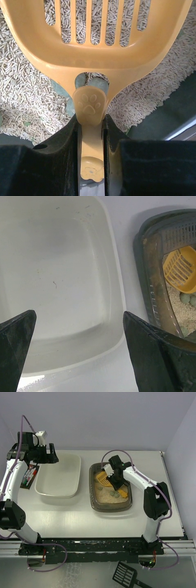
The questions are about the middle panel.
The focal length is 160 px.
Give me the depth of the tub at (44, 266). 371 millimetres
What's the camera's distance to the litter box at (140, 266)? 434 millimetres
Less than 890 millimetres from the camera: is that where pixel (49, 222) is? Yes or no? yes
